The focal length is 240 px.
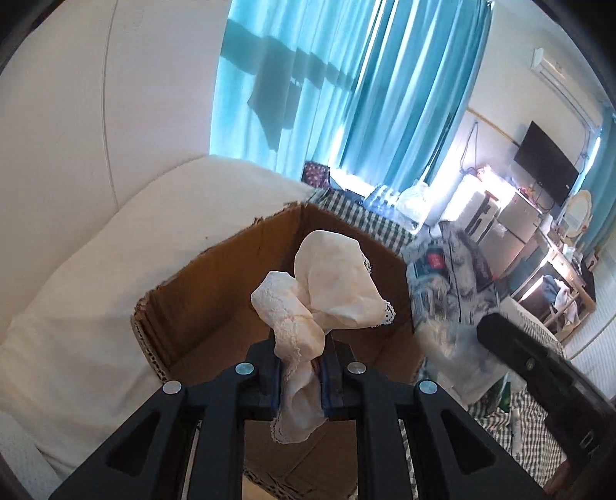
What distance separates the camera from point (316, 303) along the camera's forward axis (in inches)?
3.76

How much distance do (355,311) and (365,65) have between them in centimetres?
222.2

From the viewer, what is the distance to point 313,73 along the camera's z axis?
962 mm

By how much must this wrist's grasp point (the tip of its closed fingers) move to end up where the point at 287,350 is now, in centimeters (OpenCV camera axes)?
(-0.4, -0.3, -4.8)

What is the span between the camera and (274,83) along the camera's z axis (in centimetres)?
75.4

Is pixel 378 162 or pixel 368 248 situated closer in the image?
pixel 368 248

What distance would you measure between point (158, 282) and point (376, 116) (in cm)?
212.5

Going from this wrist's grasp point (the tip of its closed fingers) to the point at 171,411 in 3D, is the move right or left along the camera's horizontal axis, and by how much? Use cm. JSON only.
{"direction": "left", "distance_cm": 3.7}

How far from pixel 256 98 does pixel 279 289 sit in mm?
943

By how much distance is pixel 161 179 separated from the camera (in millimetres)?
525

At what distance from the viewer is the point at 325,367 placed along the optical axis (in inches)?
3.12

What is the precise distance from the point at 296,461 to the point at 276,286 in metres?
0.260

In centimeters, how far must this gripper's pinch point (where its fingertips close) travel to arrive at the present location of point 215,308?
19.3

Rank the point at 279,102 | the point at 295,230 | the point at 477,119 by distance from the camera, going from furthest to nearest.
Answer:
the point at 477,119 → the point at 279,102 → the point at 295,230

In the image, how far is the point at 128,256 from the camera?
0.381 metres

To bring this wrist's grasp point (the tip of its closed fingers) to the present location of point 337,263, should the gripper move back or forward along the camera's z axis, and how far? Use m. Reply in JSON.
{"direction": "back", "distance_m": 0.031}

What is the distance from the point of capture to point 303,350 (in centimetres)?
8.2

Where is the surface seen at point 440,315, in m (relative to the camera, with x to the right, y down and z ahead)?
(0.111, 0.041, 0.159)

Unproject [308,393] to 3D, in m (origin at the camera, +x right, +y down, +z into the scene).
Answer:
(0.004, 0.050, 0.082)

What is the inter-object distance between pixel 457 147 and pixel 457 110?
332 millimetres

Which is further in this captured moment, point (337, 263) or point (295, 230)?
point (295, 230)

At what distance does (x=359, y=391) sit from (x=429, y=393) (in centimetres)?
2.4

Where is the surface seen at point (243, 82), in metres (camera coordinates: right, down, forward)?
(-0.199, -0.651, 0.652)

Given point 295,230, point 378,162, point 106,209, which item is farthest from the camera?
point 378,162

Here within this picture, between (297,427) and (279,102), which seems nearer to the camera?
(297,427)

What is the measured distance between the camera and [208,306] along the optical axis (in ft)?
0.903

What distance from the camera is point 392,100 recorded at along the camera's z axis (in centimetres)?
157.3
